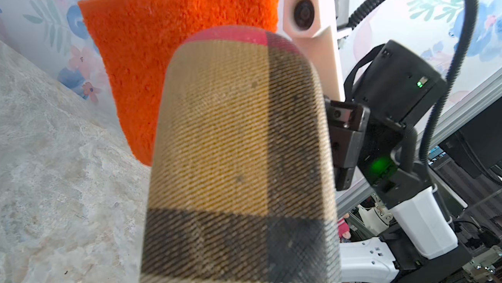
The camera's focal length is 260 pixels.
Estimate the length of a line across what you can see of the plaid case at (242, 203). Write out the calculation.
Physical size ~ 5.0 cm
Opposite edges: (148, 204), (334, 203)
Size in pixels = sqrt((334 - 148)**2 + (204 - 203)**2) = 186 px
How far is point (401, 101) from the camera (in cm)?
25.2
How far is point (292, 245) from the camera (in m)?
0.065
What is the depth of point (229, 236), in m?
0.064
